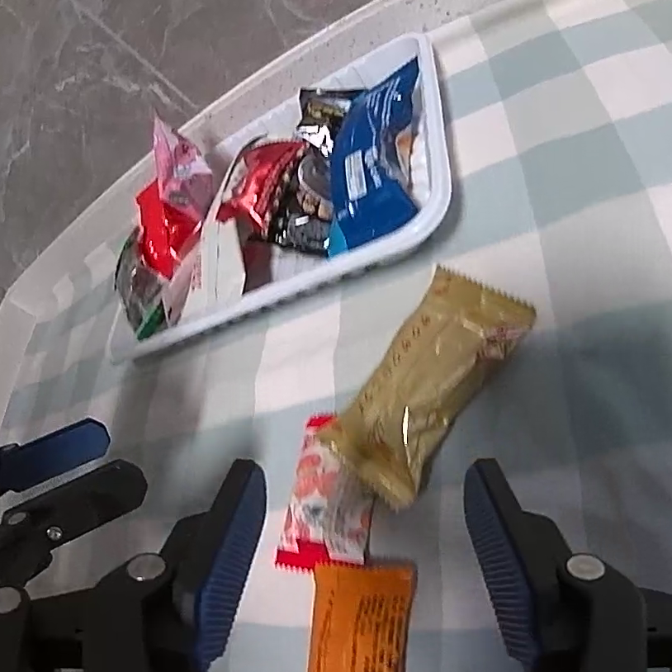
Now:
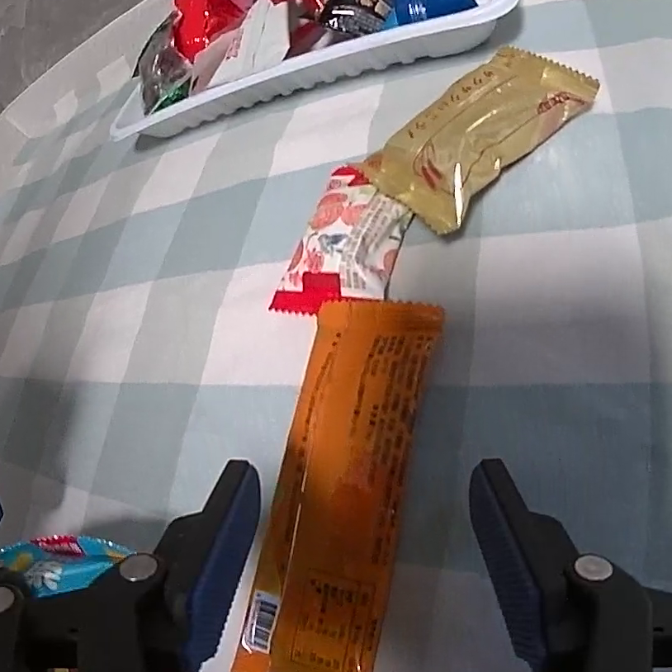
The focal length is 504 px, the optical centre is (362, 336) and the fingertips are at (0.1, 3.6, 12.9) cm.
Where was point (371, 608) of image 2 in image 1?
out of view
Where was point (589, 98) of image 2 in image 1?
[527, 324]
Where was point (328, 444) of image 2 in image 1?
out of view
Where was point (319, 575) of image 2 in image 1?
out of view
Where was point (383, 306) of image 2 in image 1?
[363, 571]
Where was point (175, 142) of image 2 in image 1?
[167, 360]
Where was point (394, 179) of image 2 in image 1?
[355, 453]
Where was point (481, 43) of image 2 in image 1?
[424, 242]
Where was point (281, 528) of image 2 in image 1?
out of view
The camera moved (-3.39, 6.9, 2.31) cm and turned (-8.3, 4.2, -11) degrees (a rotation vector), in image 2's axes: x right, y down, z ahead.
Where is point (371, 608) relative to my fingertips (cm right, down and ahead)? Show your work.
Match in image 1: out of view, so can't triangulate
Estimated depth: about 12.6 cm
Right of the camera: about 0.2 cm
Down from the camera: about 7.6 cm
From the fingertips = (right, down, depth) - fingertips = (0.2, 7.6, 12.6) - (0.1, 3.6, 12.9) = (0.1, 4.0, -0.3) cm
Is that point where the fingertips would close? no
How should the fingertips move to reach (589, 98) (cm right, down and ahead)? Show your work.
Match in image 1: (527, 324)
Lens distortion: too large to triangulate
Estimated depth: about 15.7 cm
Right of the camera: about 8.3 cm
Down from the camera: about -8.8 cm
From the fingertips = (right, down, depth) - fingertips = (8.3, -8.8, 15.7) - (0.1, 3.6, 12.9) = (8.2, -12.4, 2.8) cm
Is that point where the fingertips would close? no
